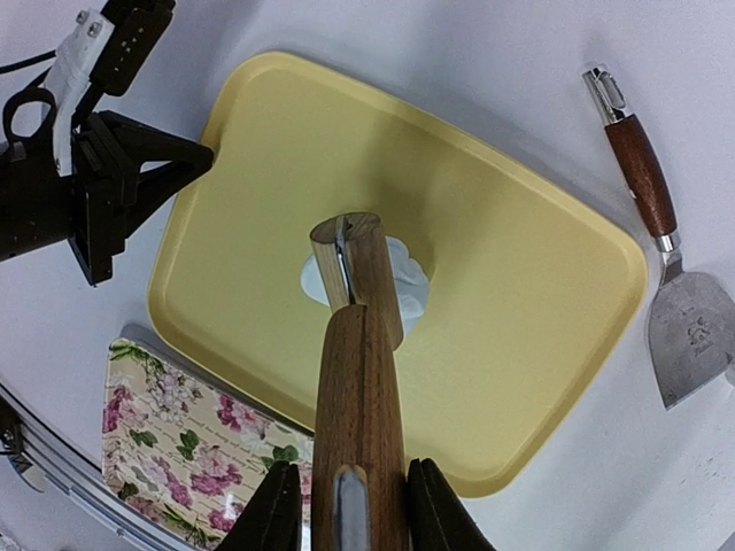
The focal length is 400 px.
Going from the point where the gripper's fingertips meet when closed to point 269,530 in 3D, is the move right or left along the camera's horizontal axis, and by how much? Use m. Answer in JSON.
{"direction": "left", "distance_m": 0.019}

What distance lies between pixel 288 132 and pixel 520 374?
0.726 feet

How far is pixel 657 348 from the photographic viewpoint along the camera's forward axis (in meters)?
0.217

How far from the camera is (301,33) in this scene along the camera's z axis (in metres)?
0.227

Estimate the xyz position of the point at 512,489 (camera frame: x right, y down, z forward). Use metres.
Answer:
(0.122, 0.169, 0.268)

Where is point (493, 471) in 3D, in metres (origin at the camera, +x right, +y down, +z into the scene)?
(0.101, 0.148, 0.264)

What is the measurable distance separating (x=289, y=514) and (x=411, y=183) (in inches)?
7.98

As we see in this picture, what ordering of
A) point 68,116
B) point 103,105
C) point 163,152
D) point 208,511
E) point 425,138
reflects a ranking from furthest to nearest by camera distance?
1. point 208,511
2. point 103,105
3. point 425,138
4. point 163,152
5. point 68,116

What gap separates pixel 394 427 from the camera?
0.095m

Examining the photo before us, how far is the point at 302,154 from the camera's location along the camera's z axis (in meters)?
0.242

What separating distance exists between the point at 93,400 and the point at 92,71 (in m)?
0.323

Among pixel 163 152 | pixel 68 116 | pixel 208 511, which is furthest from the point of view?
pixel 208 511

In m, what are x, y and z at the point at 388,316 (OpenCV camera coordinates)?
(0.011, 0.016, 0.155)

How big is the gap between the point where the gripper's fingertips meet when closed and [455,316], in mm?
166

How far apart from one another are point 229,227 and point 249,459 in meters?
0.187

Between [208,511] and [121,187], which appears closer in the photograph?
[121,187]

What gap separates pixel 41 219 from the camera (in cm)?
15.2

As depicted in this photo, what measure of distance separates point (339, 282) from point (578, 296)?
0.563ft

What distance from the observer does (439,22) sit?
0.213 m

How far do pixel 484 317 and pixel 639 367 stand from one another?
0.131 m

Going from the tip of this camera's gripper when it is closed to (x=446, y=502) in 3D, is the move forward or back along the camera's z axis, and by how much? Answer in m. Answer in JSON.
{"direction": "back", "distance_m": 0.022}

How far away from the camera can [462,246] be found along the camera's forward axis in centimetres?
23.7

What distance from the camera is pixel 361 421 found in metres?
0.092

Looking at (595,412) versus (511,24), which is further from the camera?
(595,412)

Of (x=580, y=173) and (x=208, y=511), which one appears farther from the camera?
(x=208, y=511)

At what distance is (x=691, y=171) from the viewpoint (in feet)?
0.660

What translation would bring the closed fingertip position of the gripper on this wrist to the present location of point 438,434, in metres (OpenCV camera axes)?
(0.054, 0.062, 0.171)
